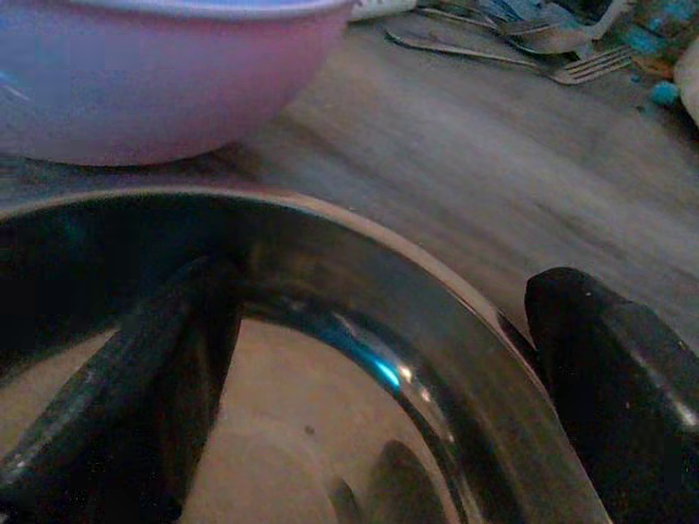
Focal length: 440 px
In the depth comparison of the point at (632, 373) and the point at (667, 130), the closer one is the point at (632, 373).
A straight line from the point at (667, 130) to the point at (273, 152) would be 27.9 cm long.
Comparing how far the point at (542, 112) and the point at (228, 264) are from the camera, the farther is the point at (542, 112).
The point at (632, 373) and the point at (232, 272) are 7.2 cm apart.
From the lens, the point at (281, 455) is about 9.4 cm away.
